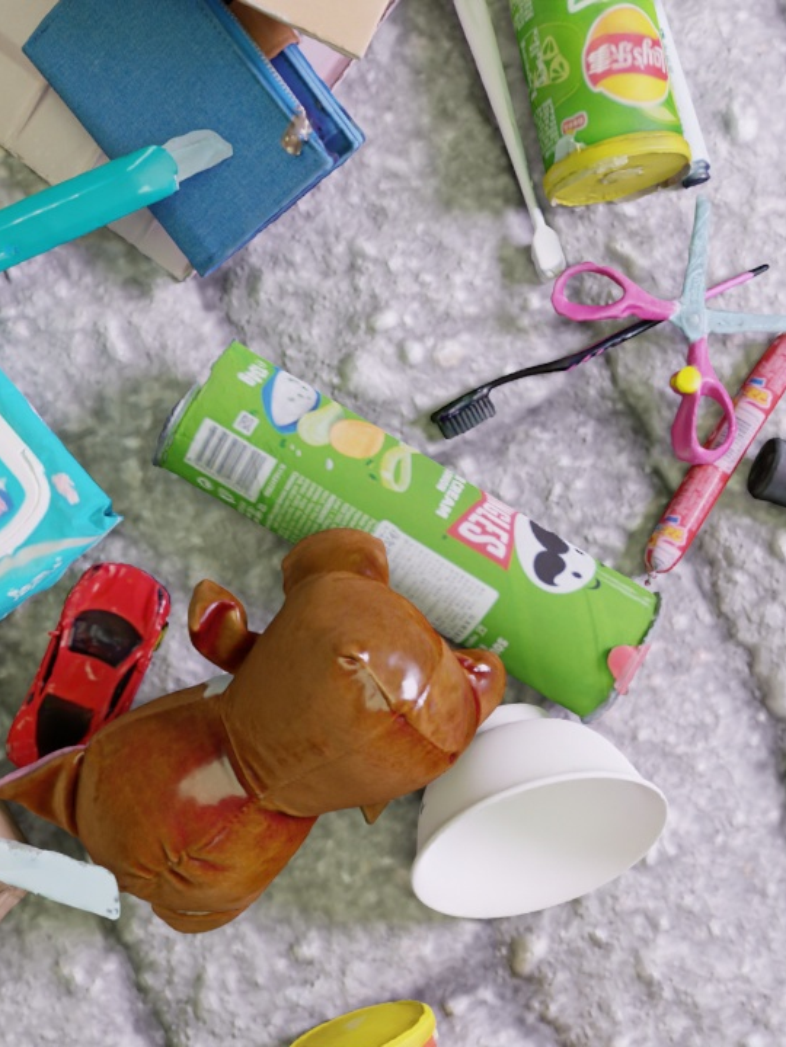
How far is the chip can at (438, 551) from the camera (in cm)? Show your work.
Edge pixels: (185, 395), (636, 668)
Real span across the view ≈ 24.3 cm
Span in the image = √((636 − 185)² + (668 − 395)²) = 527 px
Focal length ≈ 1340 px
Depth = focal length × real span ÷ span in the image = 1340 × 24.3 ÷ 527 = 61.8 cm
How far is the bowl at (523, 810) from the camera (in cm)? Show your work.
Edge pixels: (418, 818), (667, 817)
Real span across the view ≈ 11.4 cm
Span in the image = √((667 − 418)² + (818 − 817)²) = 249 px
Depth = focal length × real span ÷ span in the image = 1340 × 11.4 ÷ 249 = 61.3 cm
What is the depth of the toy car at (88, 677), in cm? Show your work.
Edge pixels: (116, 562), (21, 767)
Real span across the view ≈ 10.5 cm
Span in the image = √((116 − 21)² + (767 − 562)²) = 226 px
Depth = focal length × real span ÷ span in the image = 1340 × 10.5 ÷ 226 = 62.3 cm
